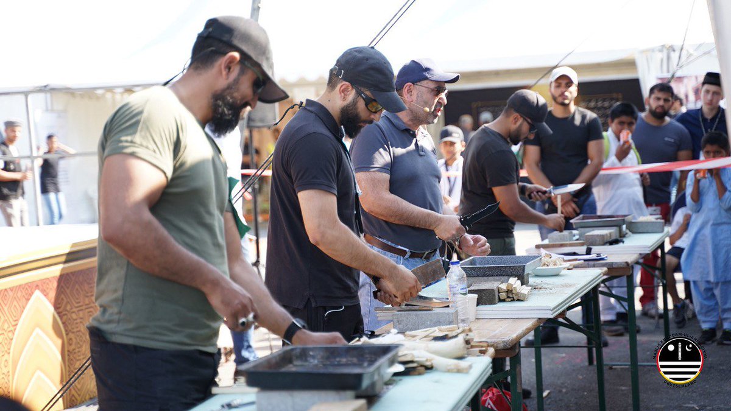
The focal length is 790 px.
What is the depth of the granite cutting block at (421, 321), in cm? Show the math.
Edges: (392, 322), (457, 317)
Real span ≈ 23.7 cm
Apparent span = √((457 - 392)² + (322 - 317)²) = 65 px
Depth = focal length · real span / apparent span = 790 · 23.7 / 65 = 288.0 cm
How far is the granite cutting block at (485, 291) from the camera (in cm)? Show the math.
Edges: (468, 291), (498, 291)
Real span ≈ 12.9 cm
Apparent span = 498 - 468 = 30 px
Depth = focal length · real span / apparent span = 790 · 12.9 / 30 = 339.7 cm
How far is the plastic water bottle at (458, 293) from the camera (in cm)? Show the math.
Edges: (455, 260), (461, 326)
Real span ≈ 25.3 cm
Apparent span = √((461 - 455)² + (326 - 260)²) = 66 px
Depth = focal length · real span / apparent span = 790 · 25.3 / 66 = 302.8 cm
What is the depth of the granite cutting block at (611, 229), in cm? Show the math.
Edges: (578, 233), (622, 232)
Real span ≈ 30.2 cm
Apparent span = √((622 - 578)² + (233 - 232)²) = 44 px
Depth = focal length · real span / apparent span = 790 · 30.2 / 44 = 542.2 cm
